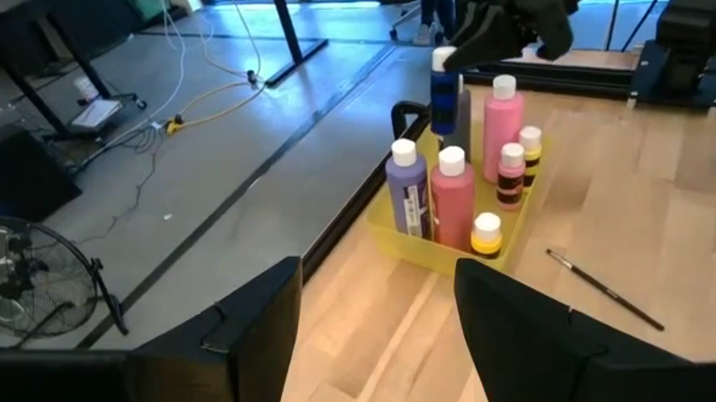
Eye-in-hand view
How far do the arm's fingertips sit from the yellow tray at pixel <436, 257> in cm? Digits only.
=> 39.9
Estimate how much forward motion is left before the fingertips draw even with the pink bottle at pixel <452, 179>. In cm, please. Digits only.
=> 32.3
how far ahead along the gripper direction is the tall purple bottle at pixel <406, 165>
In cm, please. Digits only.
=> 35.3
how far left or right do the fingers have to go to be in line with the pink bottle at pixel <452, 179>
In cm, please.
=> right: 11.1
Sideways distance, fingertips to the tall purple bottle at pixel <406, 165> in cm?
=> right: 6.4
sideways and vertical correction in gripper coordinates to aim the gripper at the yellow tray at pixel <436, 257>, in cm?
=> right: 10.7 and down: 17.2
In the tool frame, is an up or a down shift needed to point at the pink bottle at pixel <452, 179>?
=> down
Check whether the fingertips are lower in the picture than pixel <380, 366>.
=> no
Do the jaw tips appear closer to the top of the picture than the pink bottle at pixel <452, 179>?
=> no
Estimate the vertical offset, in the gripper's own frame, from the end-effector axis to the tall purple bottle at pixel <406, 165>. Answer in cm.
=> down: 5.8
